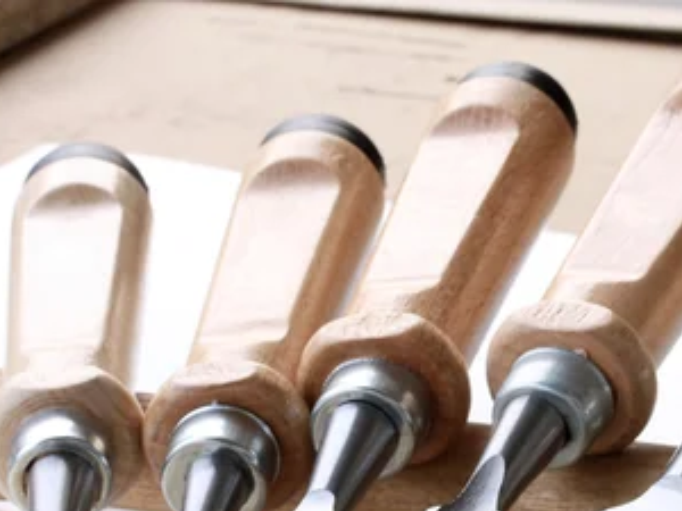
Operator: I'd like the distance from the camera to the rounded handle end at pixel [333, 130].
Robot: 66.4 cm.
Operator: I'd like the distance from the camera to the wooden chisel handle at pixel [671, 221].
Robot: 62.8 cm.
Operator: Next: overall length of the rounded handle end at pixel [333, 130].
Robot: 2.3 cm.
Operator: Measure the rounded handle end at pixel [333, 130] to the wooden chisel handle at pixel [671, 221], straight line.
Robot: 8.4 cm.
